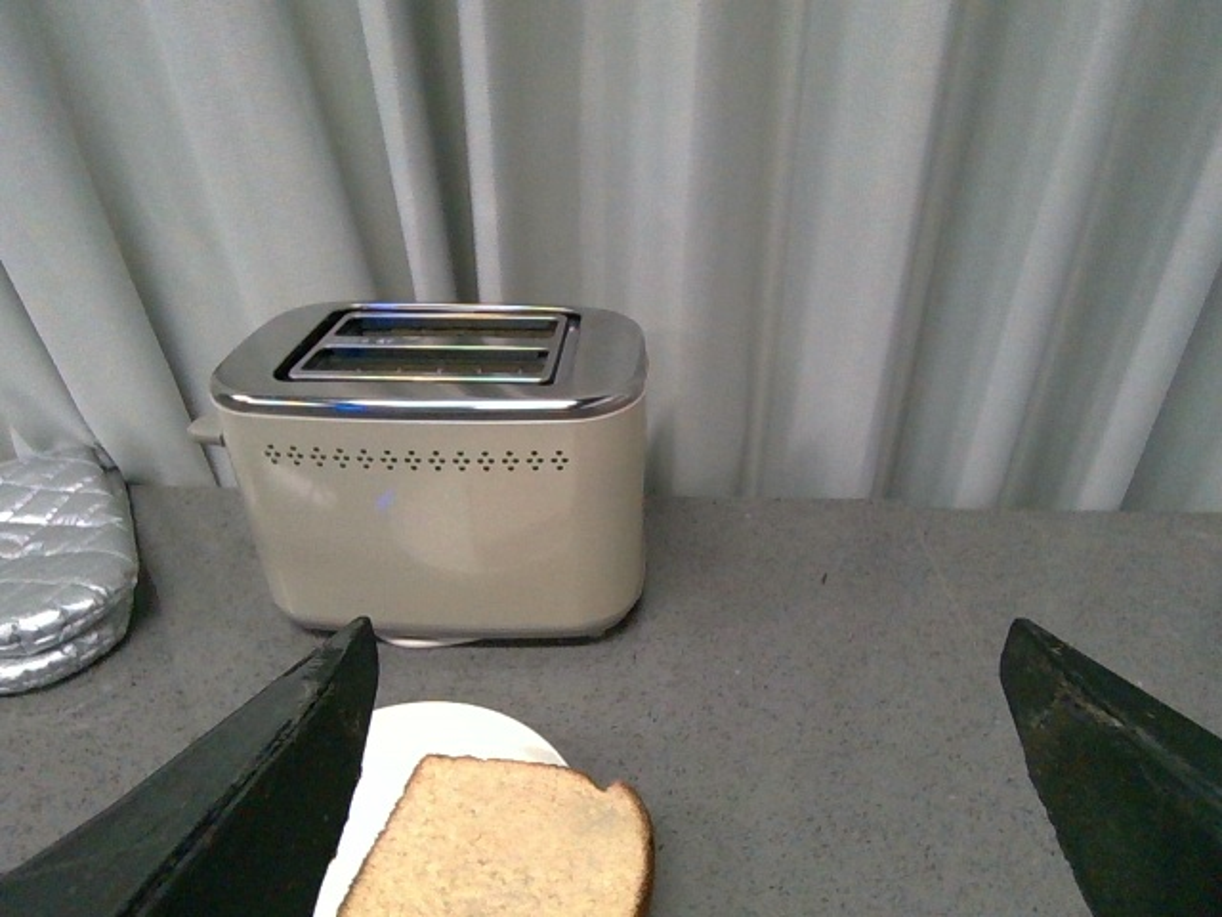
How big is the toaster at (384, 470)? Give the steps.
Actual size ≈ 23.7 cm
Opposite edges: (233, 468), (641, 476)
Size in pixels = √((641 − 233)² + (476 − 468)²) = 408 px
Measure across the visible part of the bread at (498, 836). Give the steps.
Actual size ≈ 13.5 cm
Opposite edges: (379, 836), (652, 836)
Size in pixels = 652 − 379 = 273 px
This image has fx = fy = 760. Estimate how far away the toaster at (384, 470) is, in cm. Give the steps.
Distance from the camera = focal length × actual size / size in pixels = 760 × 23.7 / 408 = 44.1 cm
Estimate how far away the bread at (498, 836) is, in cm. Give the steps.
Distance from the camera = focal length × actual size / size in pixels = 760 × 13.5 / 273 = 37.6 cm
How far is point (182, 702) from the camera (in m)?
0.460
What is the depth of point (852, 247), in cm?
55.9
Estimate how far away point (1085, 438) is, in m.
0.635
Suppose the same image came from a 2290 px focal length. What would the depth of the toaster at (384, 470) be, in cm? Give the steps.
Distance from the camera = focal length × actual size / size in pixels = 2290 × 23.7 / 408 = 133.0 cm
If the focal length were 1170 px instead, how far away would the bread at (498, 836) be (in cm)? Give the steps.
Distance from the camera = focal length × actual size / size in pixels = 1170 × 13.5 / 273 = 57.9 cm
